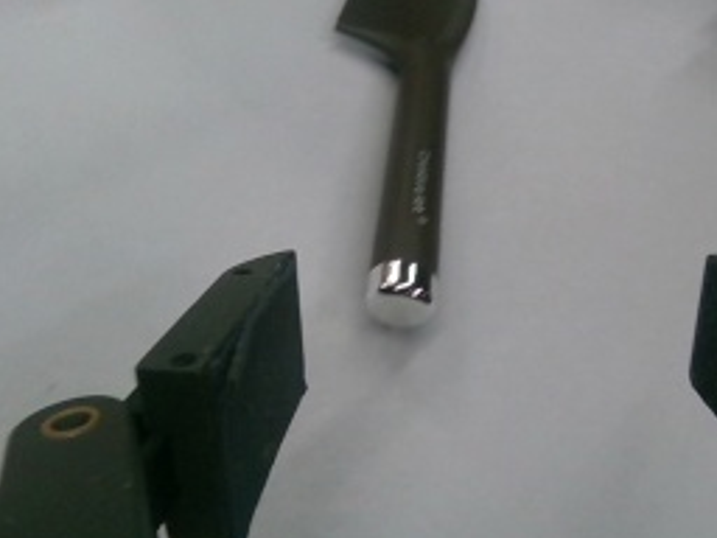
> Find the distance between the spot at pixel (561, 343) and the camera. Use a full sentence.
The depth of the spot at pixel (561, 343) is 18.5 cm.
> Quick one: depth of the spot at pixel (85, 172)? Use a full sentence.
The z-distance from the camera to the spot at pixel (85, 172) is 17.9 cm.
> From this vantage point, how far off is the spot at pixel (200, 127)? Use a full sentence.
The range from the camera to the spot at pixel (200, 127) is 19.7 cm.
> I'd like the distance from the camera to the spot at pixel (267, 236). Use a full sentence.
The spot at pixel (267, 236) sits 18.2 cm from the camera.
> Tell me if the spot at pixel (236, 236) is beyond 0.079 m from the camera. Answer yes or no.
Yes.
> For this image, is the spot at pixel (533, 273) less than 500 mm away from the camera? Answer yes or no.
Yes.
